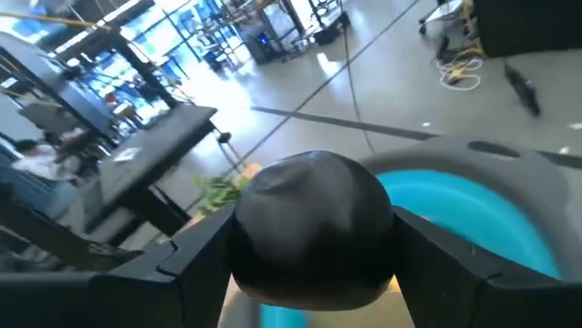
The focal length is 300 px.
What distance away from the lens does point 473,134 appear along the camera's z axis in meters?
1.642

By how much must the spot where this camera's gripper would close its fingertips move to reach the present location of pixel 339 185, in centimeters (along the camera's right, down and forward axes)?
(0.5, -1.3, -2.1)

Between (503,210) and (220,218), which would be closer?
(220,218)

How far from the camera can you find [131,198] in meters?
0.906

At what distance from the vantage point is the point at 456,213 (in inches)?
8.14

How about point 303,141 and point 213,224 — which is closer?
point 213,224

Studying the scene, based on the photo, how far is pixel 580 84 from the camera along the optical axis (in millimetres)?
1517

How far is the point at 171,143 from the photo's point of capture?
0.949 meters

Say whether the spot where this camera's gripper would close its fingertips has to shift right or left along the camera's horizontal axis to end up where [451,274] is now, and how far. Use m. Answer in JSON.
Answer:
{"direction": "right", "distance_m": 0.027}

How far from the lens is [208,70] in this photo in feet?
14.747

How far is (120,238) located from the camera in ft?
2.950

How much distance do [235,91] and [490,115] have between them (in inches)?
135.03

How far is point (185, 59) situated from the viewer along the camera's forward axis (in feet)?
14.127

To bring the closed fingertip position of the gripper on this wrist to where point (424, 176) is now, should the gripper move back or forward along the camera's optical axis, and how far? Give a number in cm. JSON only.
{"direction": "forward", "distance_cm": 11.1}

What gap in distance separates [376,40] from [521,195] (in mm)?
3506

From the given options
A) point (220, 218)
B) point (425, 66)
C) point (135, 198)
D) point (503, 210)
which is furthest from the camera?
point (425, 66)

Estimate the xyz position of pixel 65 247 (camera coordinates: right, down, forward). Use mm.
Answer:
(-396, 144, 518)

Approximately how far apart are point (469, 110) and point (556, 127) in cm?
44.2

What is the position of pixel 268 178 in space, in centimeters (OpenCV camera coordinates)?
(-0.6, 0.4, 9.4)

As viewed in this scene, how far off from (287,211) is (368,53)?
11.044 ft

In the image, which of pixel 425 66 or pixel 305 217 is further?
pixel 425 66

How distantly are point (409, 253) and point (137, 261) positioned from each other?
7.3 cm

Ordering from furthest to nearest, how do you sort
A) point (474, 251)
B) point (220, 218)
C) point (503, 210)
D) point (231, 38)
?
point (231, 38), point (503, 210), point (220, 218), point (474, 251)

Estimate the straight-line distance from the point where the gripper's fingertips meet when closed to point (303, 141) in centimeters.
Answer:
238.7

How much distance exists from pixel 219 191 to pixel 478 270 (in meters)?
0.524

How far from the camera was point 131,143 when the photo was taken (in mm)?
1221

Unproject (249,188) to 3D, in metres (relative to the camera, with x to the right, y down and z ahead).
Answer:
(-0.013, 0.007, 0.098)
